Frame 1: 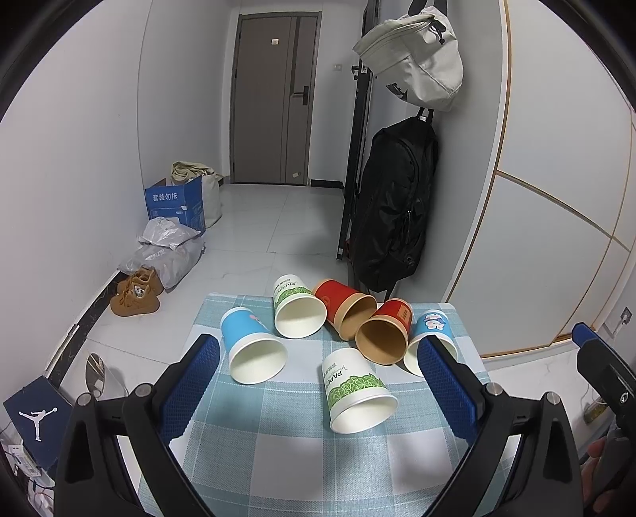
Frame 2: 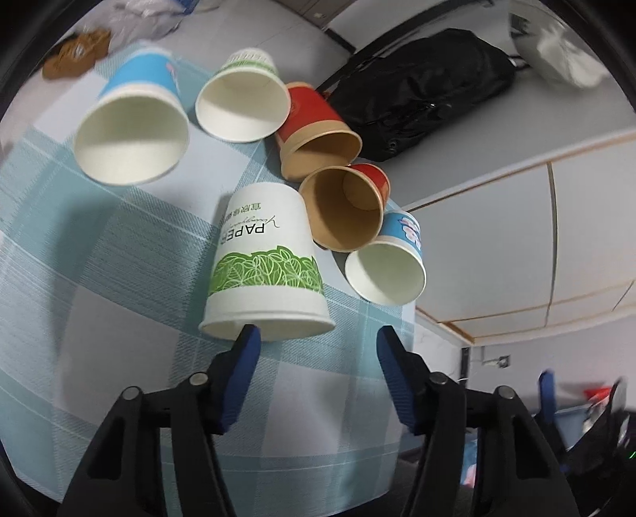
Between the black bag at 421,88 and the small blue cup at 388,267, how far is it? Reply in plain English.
That's roughly 35.5cm.

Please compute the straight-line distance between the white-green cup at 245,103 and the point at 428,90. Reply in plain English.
Estimated: 35.0cm.

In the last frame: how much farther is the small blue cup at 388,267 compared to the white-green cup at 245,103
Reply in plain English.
6.2cm farther.

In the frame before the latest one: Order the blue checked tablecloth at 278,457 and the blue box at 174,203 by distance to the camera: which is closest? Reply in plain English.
The blue checked tablecloth is closest.

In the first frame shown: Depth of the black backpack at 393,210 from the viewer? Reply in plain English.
54.1cm or so.

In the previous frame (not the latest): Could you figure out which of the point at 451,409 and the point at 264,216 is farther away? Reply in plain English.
The point at 264,216, it's more distant.

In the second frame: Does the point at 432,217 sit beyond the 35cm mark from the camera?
yes

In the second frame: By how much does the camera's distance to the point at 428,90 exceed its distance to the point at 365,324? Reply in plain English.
Roughly 7.9cm.

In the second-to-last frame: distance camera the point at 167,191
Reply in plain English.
That's 113.4cm.

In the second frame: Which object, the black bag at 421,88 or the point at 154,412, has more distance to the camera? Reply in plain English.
The black bag at 421,88 is farther.

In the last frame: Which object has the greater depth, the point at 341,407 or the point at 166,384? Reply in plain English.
The point at 341,407, by depth.

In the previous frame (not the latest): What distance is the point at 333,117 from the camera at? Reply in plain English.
Depth: 215.5cm.

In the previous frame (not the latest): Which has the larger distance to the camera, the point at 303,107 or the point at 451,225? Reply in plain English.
The point at 303,107.

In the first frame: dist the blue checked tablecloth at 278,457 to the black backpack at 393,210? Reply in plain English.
The distance is about 52.5cm.

